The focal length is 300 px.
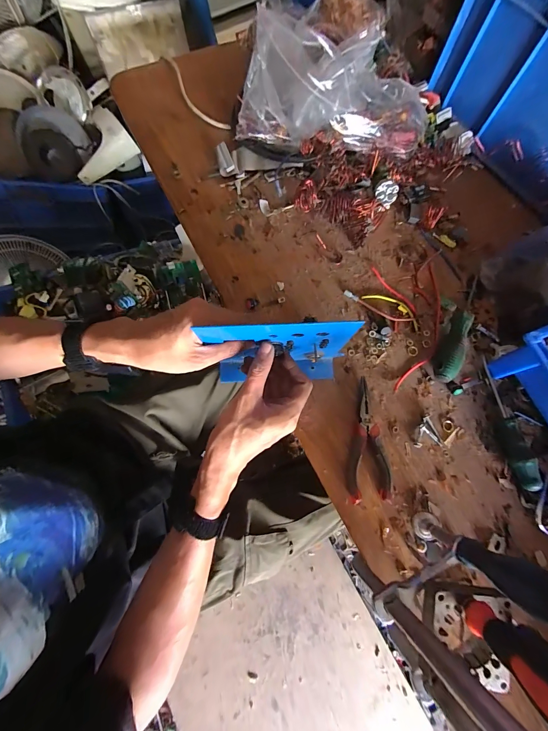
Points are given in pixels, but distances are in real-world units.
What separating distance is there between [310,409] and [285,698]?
96.8cm

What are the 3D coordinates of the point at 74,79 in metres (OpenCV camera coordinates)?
(-0.583, -0.836, 0.865)

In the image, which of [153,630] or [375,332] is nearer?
[153,630]

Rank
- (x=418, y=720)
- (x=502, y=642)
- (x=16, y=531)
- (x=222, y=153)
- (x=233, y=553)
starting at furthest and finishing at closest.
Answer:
(x=418, y=720) → (x=222, y=153) → (x=233, y=553) → (x=16, y=531) → (x=502, y=642)

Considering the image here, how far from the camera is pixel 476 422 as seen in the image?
1.312 feet

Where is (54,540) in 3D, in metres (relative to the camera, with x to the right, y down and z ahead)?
(-0.214, 0.170, 0.288)

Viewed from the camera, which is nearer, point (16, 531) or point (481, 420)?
point (16, 531)

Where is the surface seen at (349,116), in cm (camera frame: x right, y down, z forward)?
(11.2, -36.8, 43.8)

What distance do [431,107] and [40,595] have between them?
87.2 centimetres

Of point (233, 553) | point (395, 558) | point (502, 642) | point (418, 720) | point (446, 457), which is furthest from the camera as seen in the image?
point (418, 720)

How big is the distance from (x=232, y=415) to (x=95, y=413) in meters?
0.336

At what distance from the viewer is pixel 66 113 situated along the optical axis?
2.919ft

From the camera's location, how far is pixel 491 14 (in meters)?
0.437

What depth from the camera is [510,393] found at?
0.408 m

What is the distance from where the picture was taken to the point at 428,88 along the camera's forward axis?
1.791 feet

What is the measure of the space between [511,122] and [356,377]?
0.493m

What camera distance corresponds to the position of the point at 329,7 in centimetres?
49.7

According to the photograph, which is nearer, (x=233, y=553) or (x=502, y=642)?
(x=502, y=642)

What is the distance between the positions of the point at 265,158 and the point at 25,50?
0.971m

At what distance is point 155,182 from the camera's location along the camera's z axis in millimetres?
1017

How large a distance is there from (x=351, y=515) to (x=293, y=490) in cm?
17.2

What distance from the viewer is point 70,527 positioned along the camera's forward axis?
0.305m

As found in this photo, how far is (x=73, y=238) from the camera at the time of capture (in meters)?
1.037
